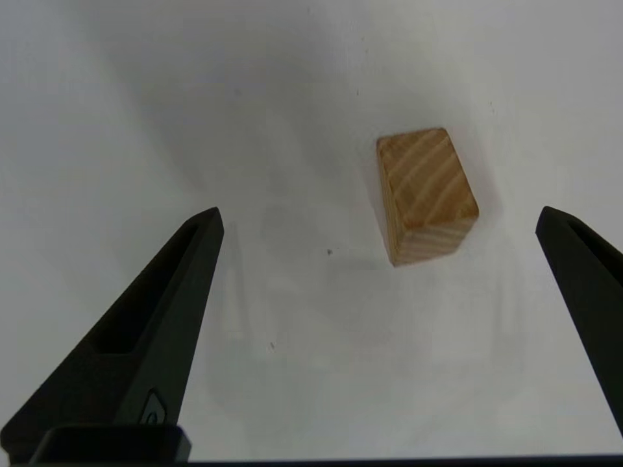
Pixel (523, 394) has a depth from the camera of 0.189 m.
The distance between the lens and pixel (435, 408) is 0.186 m.
Pixel (4, 285) is at a depth of 0.147 m.
Relative to the camera, pixel (566, 61) sits at a depth of 0.138 m.
Seen from the camera, pixel (34, 412) lies at a depth of 0.069 m.
The range from the camera to pixel (511, 51) is 0.136 m.
